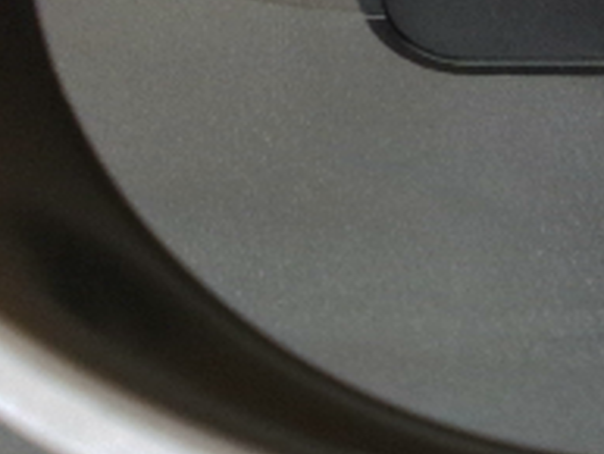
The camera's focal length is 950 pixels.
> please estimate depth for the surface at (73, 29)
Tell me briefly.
15 inches or so.
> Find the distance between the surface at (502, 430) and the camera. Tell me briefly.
Looks like 10 inches.
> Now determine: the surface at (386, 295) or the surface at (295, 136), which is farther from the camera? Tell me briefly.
Probably the surface at (295, 136).
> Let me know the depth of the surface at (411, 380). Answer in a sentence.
Its depth is about 11 inches.
